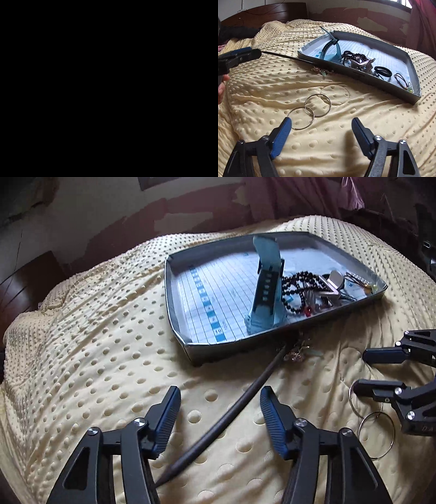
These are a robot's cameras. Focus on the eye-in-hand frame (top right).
> the depth at the metal clip at pixel (361,63)?
19.6 cm.
> How far off is the point at (258,134) from whoever took this picture?
10.4 cm.
> distance from camera to the point at (356,28)?
54.4 cm.
> Measure how far the point at (295,143) and the point at (320,107) are from each other.
7.2 cm.
> Looking at this photo, what's the depth of the point at (295,143)?
10.1 cm.
> i need the depth for the point at (384,133)
10.4 cm.
> Estimate the camera's range to the point at (348,165).
7.8 cm.
